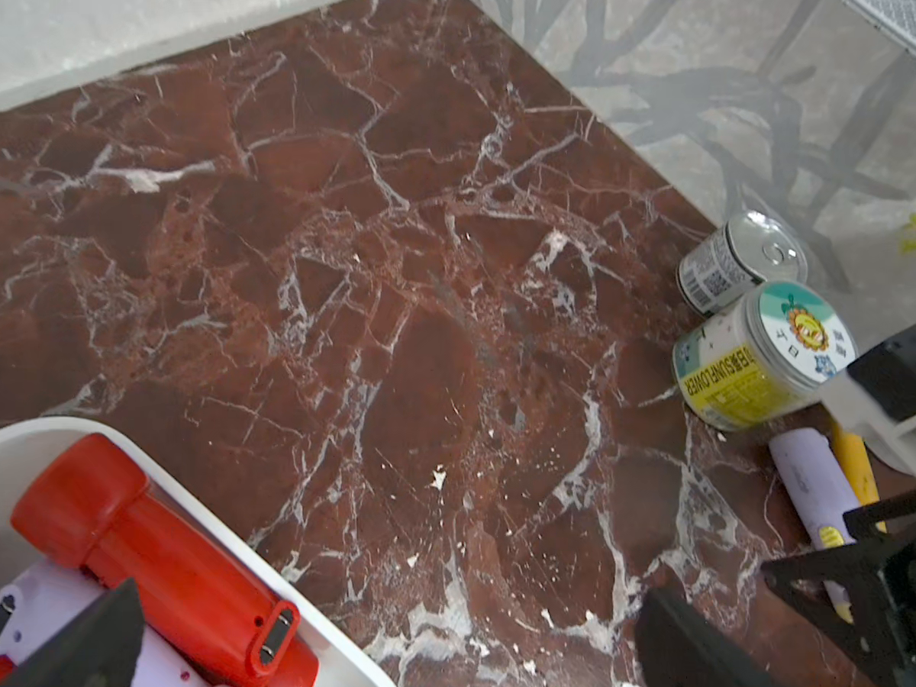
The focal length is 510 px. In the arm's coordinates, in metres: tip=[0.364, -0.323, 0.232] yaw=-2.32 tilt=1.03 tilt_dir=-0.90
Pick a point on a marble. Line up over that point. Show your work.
Marble: pixel (317, 250)
Going straight down, the gripper lands at: (300, 637)
Error right in the picture: about -0.003 m
Error up in the picture: about 0.242 m
Picture right, in the arm's axes = (cos(yaw), sin(yaw)) = (cos(-2.32), sin(-2.32)) = (-0.681, -0.732)
Picture up, in the arm's axes = (-sin(yaw), cos(yaw)) = (0.732, -0.681)
Move = error right * picture right + error up * picture up = -0.003 * (-0.681, -0.732) + 0.242 * (0.732, -0.681) = (0.179, -0.163) m
Goal = tip + move = (0.364, -0.323) + (0.179, -0.163) = (0.543, -0.486) m
Length of the move = sqrt(0.179^2 + (-0.163)^2) = 0.242 m
Lined up before the move (within 0.02 m)? 0.242 >= 0.02, so no
